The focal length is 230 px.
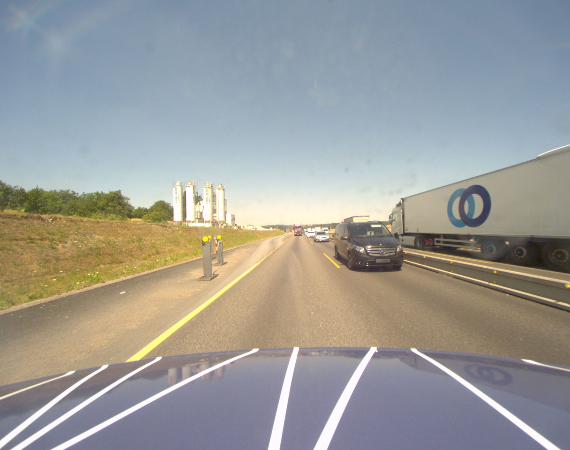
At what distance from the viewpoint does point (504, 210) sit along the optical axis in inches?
341

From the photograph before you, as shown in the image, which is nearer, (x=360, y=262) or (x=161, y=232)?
(x=360, y=262)

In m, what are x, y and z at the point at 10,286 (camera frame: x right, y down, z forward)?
(-9.63, 2.19, 8.49)

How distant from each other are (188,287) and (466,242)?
1402cm

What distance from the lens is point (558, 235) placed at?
677 cm

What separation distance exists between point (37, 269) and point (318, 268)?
11580mm

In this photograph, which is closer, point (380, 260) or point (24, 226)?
point (380, 260)

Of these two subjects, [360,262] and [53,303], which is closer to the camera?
[53,303]

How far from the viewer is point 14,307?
6599 mm

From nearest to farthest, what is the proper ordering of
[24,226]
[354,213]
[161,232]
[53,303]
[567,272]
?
[53,303] < [567,272] < [24,226] < [161,232] < [354,213]

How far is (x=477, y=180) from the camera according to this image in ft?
33.0

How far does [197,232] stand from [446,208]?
2718 cm

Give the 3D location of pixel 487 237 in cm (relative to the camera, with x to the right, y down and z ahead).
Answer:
(874, 52, 938)

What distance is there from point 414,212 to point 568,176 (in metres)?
9.38

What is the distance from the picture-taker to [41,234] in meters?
12.0

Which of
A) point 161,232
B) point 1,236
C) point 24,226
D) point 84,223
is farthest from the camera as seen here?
point 161,232

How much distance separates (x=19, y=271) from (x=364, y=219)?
109 feet

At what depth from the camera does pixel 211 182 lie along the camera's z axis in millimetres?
81429

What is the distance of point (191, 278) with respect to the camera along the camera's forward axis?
896 centimetres

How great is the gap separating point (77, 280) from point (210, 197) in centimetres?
7412

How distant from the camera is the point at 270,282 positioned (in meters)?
7.68

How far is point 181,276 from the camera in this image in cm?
954

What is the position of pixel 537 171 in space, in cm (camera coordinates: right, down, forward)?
(864, -183, 745)
